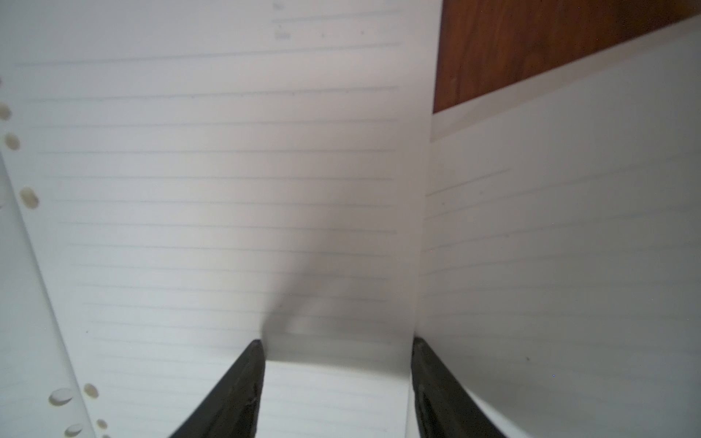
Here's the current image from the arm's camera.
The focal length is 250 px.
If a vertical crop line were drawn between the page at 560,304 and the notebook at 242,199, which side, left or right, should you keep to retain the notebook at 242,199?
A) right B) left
B)
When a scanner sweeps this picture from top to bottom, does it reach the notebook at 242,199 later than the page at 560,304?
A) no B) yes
A)
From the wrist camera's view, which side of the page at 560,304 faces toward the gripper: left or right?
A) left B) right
A)
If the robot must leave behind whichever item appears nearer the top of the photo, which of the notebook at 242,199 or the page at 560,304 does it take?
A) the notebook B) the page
B)
